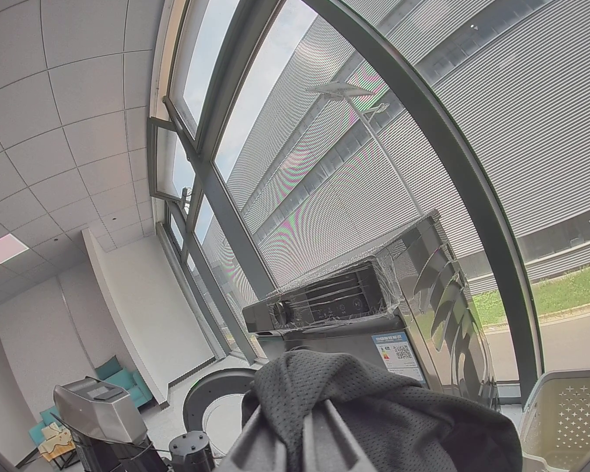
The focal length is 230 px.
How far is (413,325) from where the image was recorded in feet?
1.015

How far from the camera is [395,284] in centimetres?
31.9

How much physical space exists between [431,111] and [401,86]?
111 millimetres

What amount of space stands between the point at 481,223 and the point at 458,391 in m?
0.376

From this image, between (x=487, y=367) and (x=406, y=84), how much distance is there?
78.0 cm

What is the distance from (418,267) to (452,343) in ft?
0.574

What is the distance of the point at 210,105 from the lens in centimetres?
153.9

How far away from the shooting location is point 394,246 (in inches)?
13.88

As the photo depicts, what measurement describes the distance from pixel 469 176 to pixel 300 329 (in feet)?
1.744

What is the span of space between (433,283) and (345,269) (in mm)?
184

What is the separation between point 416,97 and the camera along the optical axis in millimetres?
500

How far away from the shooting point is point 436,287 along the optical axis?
0.386 m

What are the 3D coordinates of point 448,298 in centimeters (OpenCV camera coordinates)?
(31.6, 12.0, 39.9)

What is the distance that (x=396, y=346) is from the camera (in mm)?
319

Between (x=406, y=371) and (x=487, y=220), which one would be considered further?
(x=487, y=220)

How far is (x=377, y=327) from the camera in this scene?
1.113 feet

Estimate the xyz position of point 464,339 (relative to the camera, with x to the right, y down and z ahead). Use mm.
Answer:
(367, 212, 387)

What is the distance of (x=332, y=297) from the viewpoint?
15.42 inches

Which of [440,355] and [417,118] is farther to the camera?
[417,118]

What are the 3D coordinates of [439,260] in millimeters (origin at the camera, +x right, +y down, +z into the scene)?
(304, 44, 428)
